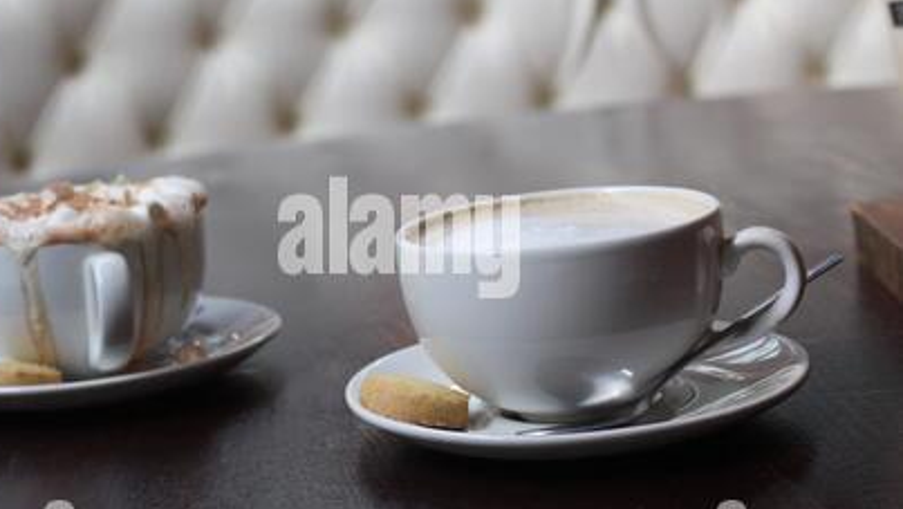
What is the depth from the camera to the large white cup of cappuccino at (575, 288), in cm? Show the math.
Opposite edges: (413, 327), (806, 268)
Real span across the line of sight ≈ 11.9 cm
Span in pixels = √((806 − 413)² + (327 − 268)²) = 397 px
Focal length ≈ 1430 px
Distance from the camera = focal length × real span / span in pixels = 1430 × 11.9 / 397 = 42.9 cm
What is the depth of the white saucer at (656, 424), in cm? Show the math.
Opposite edges: (344, 393), (808, 378)
Real span across the line of sight ≈ 14.3 cm
Span in pixels = √((808 − 344)² + (393 − 378)²) = 464 px
Distance from the camera = focal length × real span / span in pixels = 1430 × 14.3 / 464 = 44.1 cm
